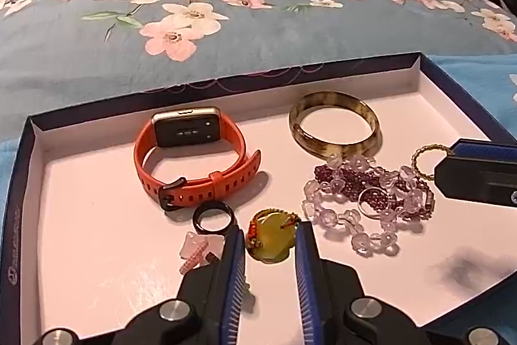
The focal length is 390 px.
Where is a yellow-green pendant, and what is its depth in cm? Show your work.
Position in the image: (271, 229)
Edge pixels: (264, 262), (277, 209)
Apparent size = sqrt((277 - 264)^2 + (262 - 209)^2) = 55 px
Physical size ≈ 1.8 cm
Distance from the camera = focal length * physical size / apparent size = 390 * 1.8 / 55 = 12.8 cm
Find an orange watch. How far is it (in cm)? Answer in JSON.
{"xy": [187, 127], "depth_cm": 23.5}
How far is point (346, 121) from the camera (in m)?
0.270
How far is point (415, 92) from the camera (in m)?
0.304
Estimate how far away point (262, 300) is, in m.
0.170
